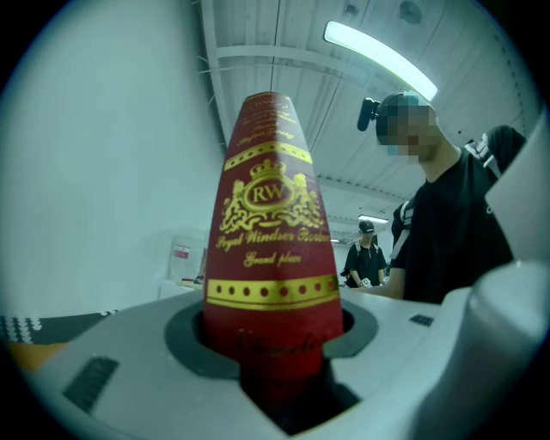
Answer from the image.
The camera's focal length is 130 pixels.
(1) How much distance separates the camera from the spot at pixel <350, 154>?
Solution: 1.743 meters.
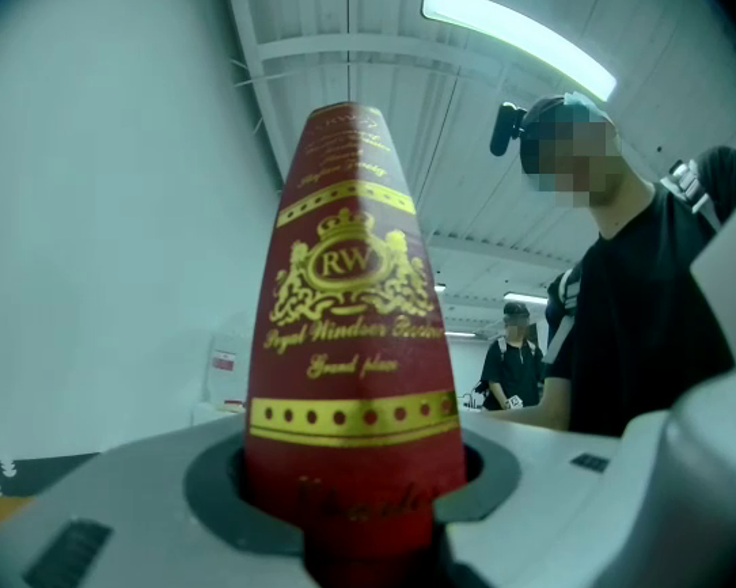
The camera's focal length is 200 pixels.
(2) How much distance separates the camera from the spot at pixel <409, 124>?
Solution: 1.279 meters.
